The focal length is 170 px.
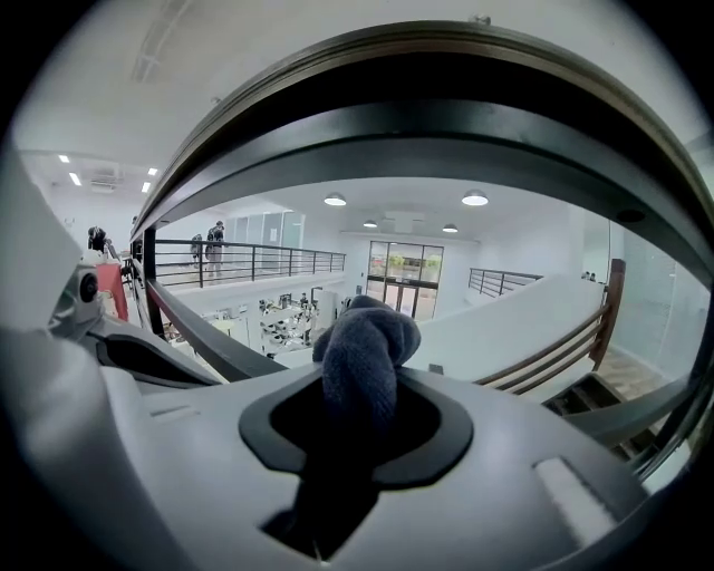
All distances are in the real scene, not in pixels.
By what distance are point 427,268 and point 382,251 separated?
2.260 m

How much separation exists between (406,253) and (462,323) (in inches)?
256.79

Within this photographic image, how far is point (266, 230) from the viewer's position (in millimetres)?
5806

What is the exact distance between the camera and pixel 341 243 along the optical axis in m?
8.203

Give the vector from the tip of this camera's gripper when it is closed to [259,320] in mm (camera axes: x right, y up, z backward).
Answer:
(-2518, -923, -3648)

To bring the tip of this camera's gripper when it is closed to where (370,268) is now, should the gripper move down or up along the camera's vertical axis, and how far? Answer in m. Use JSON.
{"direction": "up", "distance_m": 0.687}

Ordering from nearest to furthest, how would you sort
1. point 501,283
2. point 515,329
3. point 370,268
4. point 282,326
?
point 515,329, point 501,283, point 282,326, point 370,268

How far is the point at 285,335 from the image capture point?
4.876 metres

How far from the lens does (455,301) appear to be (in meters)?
6.877

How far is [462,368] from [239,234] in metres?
8.525

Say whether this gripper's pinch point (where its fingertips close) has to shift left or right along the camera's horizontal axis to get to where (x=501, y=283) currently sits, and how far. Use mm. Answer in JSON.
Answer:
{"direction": "right", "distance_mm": 3609}

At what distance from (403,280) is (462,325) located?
6.466 meters

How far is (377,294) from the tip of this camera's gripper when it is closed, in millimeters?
8171

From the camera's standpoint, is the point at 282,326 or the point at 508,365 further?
the point at 282,326

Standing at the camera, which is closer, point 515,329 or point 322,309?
point 515,329

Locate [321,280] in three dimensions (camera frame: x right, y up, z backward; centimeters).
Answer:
(-147.1, 2.8, -616.1)

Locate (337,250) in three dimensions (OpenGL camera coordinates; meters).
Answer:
(-1.136, 1.461, -7.854)

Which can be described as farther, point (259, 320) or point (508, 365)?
point (259, 320)

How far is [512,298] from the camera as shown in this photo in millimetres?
1209

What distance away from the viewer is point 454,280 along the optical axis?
684.2 centimetres

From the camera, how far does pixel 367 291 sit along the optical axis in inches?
327.01

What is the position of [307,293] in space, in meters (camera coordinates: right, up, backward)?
(-3.103, -0.726, -9.401)

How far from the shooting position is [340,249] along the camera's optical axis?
27.065 feet

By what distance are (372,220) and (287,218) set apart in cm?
308.7

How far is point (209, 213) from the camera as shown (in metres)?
5.605

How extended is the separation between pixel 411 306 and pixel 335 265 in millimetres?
4036

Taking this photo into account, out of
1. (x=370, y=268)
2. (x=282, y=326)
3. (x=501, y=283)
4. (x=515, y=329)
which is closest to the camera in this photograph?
(x=515, y=329)
